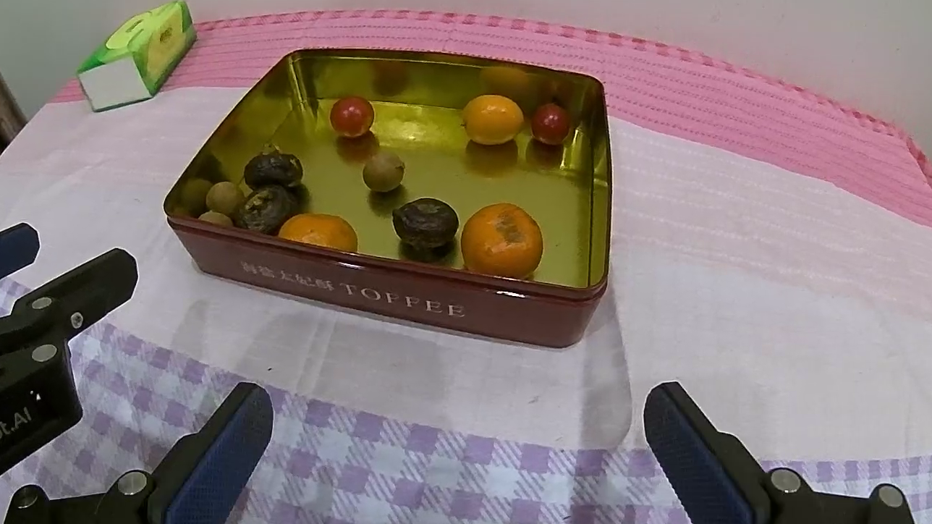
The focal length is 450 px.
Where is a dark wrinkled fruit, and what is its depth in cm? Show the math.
Pixel: (426, 224)
Edge pixels: (397, 233), (456, 214)
Apparent span = sqrt((456 - 397)^2 + (233 - 214)^2) = 62 px
Real span ≈ 3.3 cm
Distance = focal length * real span / apparent span = 450 * 3.3 / 62 = 24.0 cm
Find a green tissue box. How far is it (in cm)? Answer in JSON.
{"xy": [141, 54], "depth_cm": 33.2}
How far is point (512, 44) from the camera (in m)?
0.390
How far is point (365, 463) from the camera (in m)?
0.182
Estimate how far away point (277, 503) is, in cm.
16.8
